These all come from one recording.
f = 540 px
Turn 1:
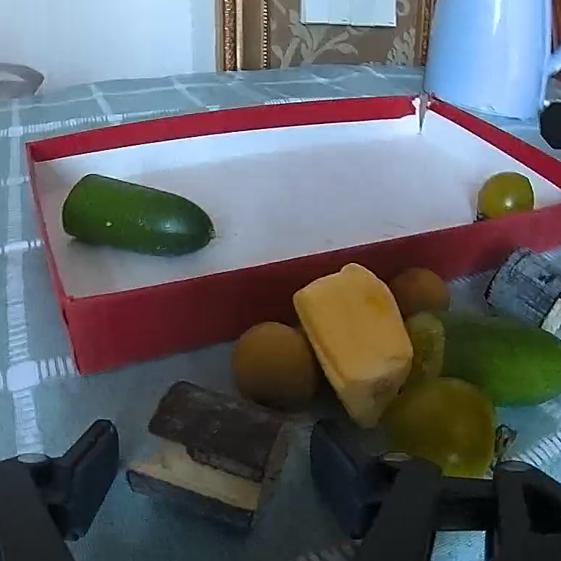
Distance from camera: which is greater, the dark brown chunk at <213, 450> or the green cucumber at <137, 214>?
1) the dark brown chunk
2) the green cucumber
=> 2) the green cucumber
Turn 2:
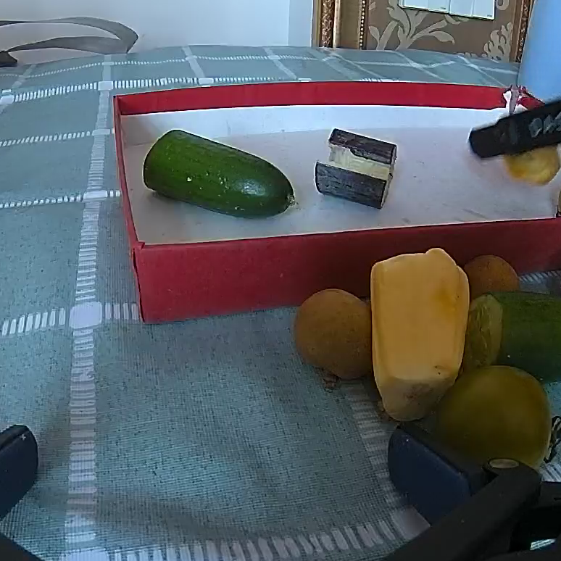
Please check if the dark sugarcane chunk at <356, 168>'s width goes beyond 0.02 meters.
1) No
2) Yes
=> 2) Yes
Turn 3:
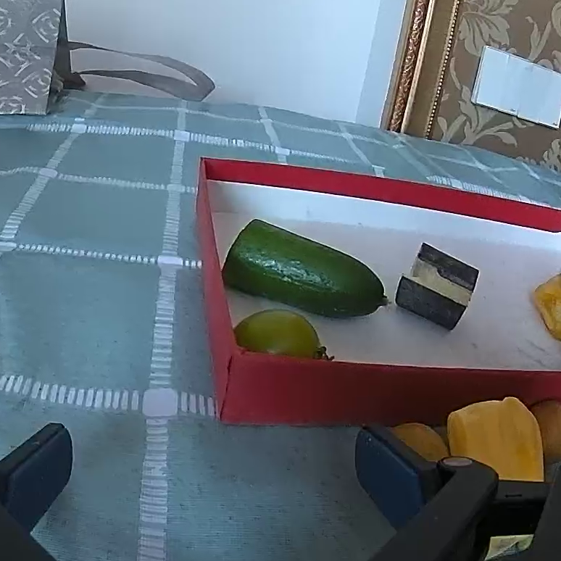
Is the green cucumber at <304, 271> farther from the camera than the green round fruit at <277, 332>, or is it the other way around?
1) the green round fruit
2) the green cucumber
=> 2) the green cucumber
